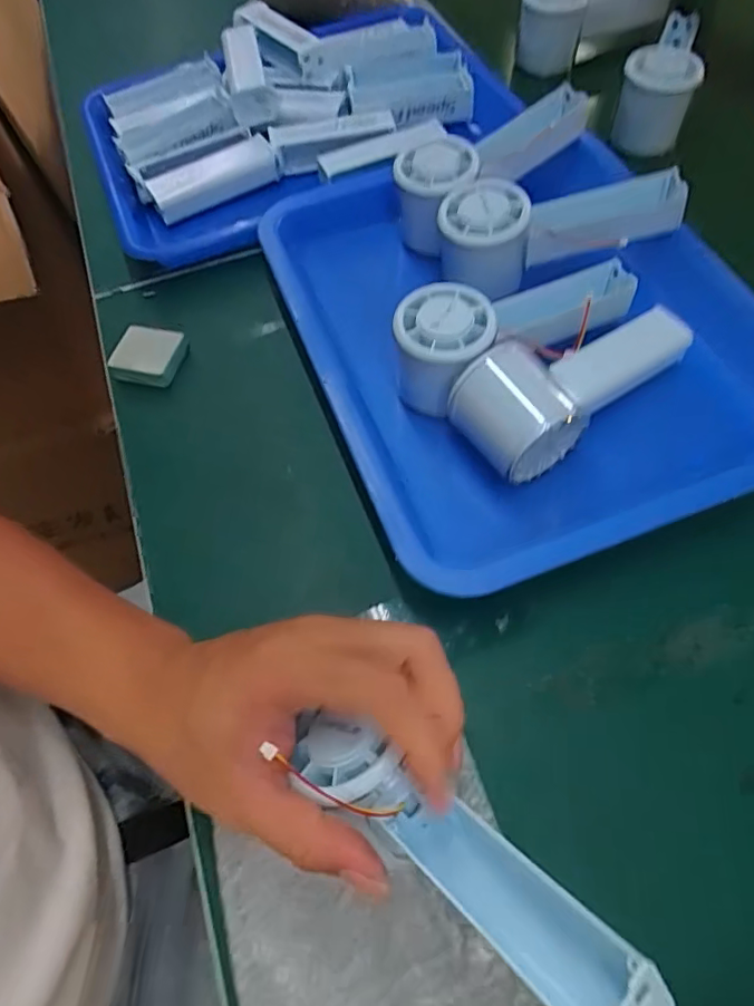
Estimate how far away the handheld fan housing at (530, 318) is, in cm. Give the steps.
Endpoints: (401, 399), (631, 273)
Real span ≈ 15.8 cm
Apparent span = √((631 − 401)² + (399 − 273)²) = 262 px
Focal length ≈ 630 px
Depth = focal length × real span ÷ apparent span = 630 × 15.8 ÷ 262 = 38.0 cm
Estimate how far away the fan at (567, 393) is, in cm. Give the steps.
Endpoints: (482, 456), (660, 306)
Real span ≈ 13.2 cm
Apparent span = √((660 − 482)² + (456 − 306)²) = 233 px
Depth = focal length × real span ÷ apparent span = 630 × 13.2 ÷ 233 = 35.7 cm
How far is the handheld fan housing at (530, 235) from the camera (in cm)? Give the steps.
Endpoints: (438, 229), (684, 215)
Real span ≈ 16.0 cm
Apparent span = √((684 − 438)² + (229 − 215)²) = 246 px
Depth = focal length × real span ÷ apparent span = 630 × 16.0 ÷ 246 = 41.0 cm
